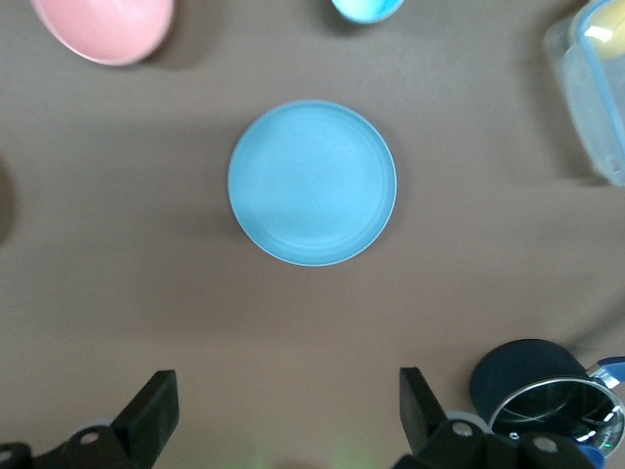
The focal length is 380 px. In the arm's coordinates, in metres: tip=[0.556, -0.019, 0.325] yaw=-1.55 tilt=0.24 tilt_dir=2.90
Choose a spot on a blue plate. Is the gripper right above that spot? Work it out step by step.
Blue plate: pixel (313, 180)
Going straight down, the gripper lands at: (319, 194)
Gap right in the image ≈ -0.007 m
Gap up in the image ≈ 0.018 m
Image right, in the arm's axes = (cos(yaw), sin(yaw)) = (cos(-1.55), sin(-1.55)) = (0.021, -1.000)
Image up, in the arm's axes = (-sin(yaw), cos(yaw)) = (1.000, 0.021)
Move = gap right × image right + gap up × image up = -0.007 × (0.021, -1.000) + 0.018 × (1.000, 0.021) = (0.018, 0.007) m
New position = tip + move = (0.556, -0.019) + (0.018, 0.007) = (0.574, -0.012) m
Distance to move = √(0.018² + 0.007²) = 0.019 m
Lined up (within 0.02 m)? 0.019 < 0.02, so yes
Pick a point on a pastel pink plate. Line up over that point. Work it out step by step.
Pastel pink plate: pixel (107, 31)
Going straight down, the gripper lands at: (319, 194)
Gap right in the image ≈ -0.226 m
Gap up in the image ≈ 0.184 m
Image right, in the arm's axes = (cos(yaw), sin(yaw)) = (cos(-1.55), sin(-1.55)) = (0.021, -1.000)
Image up, in the arm's axes = (-sin(yaw), cos(yaw)) = (1.000, 0.021)
Move = gap right × image right + gap up × image up = -0.226 × (0.021, -1.000) + 0.184 × (1.000, 0.021) = (0.179, 0.230) m
New position = tip + move = (0.556, -0.019) + (0.179, 0.230) = (0.735, 0.211) m
Distance to move = √(0.179² + 0.230²) = 0.291 m
Lined up already (within 0.02 m)? 0.291 ≥ 0.02, so no
